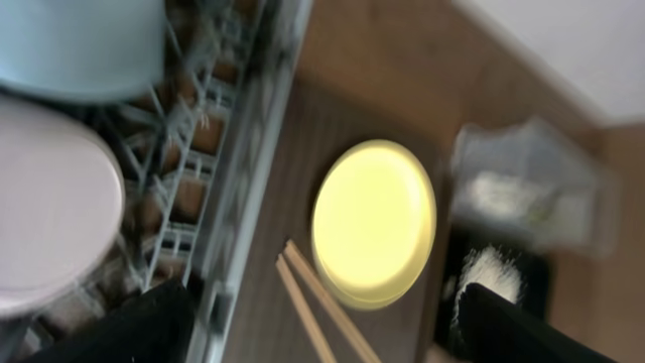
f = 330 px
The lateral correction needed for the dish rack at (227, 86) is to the left.
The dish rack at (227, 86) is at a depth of 29 cm.
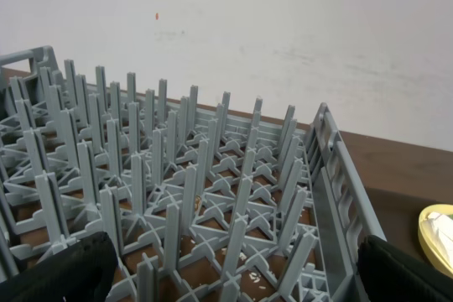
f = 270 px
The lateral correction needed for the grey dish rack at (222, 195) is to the left.
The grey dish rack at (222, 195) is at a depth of 36 cm.
